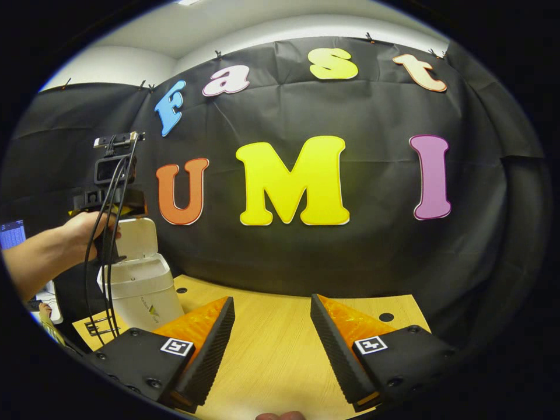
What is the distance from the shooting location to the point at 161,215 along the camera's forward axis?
30.53 inches

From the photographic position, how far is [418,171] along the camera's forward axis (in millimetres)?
461

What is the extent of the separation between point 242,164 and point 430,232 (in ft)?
2.33

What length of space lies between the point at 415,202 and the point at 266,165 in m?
0.51

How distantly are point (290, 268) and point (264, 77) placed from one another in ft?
2.89

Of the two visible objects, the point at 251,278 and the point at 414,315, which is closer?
the point at 414,315

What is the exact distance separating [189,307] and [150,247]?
310mm

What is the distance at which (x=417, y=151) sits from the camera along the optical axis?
1.486ft

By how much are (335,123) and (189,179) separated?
61.6 cm

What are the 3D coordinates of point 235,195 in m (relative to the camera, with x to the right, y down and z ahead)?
(-0.159, -0.058, 0.650)

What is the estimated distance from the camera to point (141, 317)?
0.30 meters

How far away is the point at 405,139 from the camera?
0.47m

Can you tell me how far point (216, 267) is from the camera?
2.356ft

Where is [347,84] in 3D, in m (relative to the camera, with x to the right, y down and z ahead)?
(0.259, -0.537, 0.515)

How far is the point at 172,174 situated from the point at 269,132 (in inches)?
19.26

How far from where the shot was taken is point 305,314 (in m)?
0.56

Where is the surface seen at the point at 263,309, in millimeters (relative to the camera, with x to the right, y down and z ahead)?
(-57, 415, 597)

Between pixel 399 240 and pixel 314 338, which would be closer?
pixel 314 338

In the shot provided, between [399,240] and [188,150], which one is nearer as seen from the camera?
[399,240]

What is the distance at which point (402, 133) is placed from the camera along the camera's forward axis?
18.47 inches

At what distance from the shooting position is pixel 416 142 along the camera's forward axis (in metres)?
0.45
